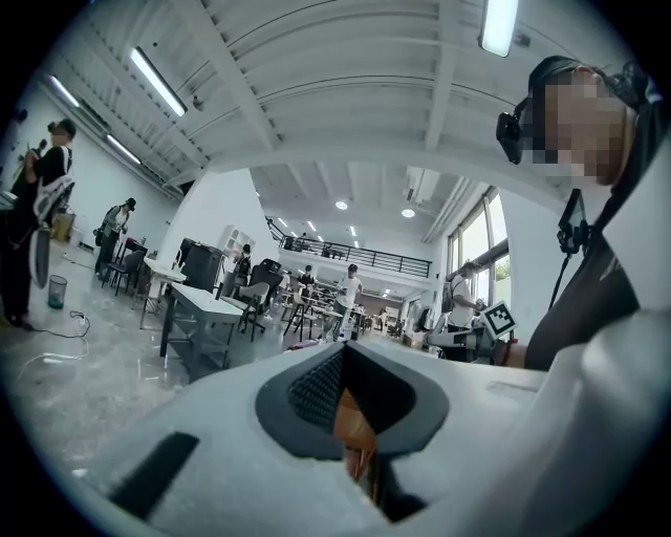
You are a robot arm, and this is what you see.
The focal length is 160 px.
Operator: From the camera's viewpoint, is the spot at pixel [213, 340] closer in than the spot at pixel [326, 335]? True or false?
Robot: True
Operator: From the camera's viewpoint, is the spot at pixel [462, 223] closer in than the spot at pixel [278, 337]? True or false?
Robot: False
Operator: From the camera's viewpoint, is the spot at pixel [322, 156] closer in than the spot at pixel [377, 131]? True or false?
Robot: False
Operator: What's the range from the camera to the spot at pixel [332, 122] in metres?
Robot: In camera coordinates, the spot at pixel [332, 122] has a depth of 1.4 meters.
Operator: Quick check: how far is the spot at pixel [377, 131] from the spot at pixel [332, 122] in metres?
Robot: The segment joining the spot at pixel [377, 131] and the spot at pixel [332, 122] has a length of 0.5 meters.
